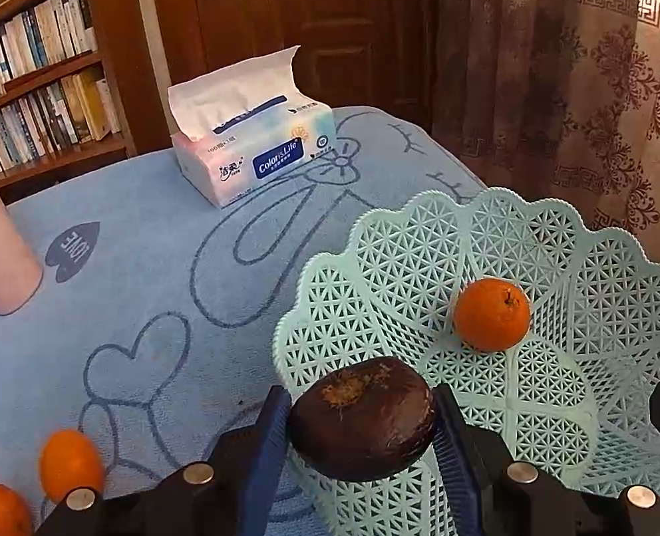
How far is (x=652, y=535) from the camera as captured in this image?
0.044 m

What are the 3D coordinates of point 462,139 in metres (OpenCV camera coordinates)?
(0.295, -0.293, 0.861)

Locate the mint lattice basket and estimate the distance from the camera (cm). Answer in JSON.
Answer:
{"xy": [597, 278], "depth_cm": 19.8}

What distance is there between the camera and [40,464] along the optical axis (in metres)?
0.150

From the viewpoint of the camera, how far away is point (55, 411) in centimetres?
20.1

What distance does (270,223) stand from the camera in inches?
11.88

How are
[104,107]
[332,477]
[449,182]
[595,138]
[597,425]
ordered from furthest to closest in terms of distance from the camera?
[104,107], [595,138], [449,182], [597,425], [332,477]

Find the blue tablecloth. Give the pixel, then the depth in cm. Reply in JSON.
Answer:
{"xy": [152, 278], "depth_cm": 27.4}

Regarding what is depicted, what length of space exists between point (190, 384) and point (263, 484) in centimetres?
14.7

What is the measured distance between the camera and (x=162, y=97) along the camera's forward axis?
113.3 cm

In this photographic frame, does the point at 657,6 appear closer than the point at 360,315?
No

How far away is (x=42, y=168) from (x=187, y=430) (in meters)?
1.235

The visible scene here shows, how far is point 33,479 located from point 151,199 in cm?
26.1

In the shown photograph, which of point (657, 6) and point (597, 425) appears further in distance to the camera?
point (657, 6)

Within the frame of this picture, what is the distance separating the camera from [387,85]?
1138 mm

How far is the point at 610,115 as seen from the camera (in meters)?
0.621

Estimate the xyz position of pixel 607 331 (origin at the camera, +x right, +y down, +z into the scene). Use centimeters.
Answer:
(15.5, 3.4, 19.0)

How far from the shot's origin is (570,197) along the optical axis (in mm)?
763

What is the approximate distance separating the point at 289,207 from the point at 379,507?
0.232 metres
